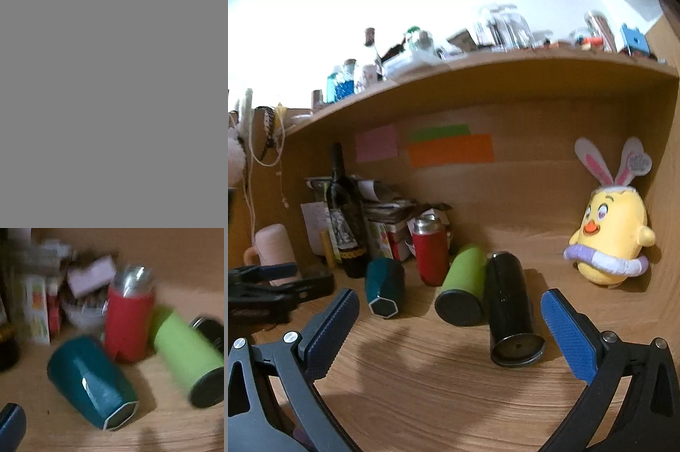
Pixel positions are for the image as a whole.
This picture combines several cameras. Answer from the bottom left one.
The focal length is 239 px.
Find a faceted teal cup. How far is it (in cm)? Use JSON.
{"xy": [95, 382], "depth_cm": 22.2}
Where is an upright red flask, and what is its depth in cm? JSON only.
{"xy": [130, 318], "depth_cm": 29.6}
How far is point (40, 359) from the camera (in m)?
0.324
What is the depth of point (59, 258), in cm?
30.0
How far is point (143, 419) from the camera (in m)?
0.259
